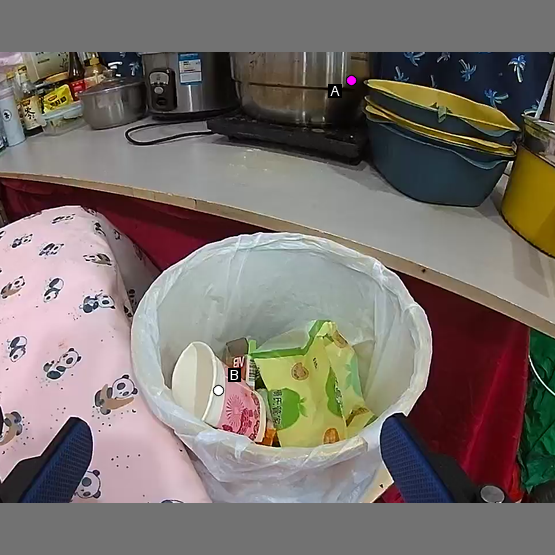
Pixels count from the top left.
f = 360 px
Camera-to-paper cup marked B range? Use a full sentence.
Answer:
In this image, the depth of the paper cup marked B is roughly 26.8 cm.
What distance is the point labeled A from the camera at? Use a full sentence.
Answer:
The point labeled A appears at a camera distance of 51.7 cm.
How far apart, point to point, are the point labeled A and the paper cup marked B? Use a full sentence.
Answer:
Between the point labeled A and the paper cup marked B, the distance is 51.4 cm.
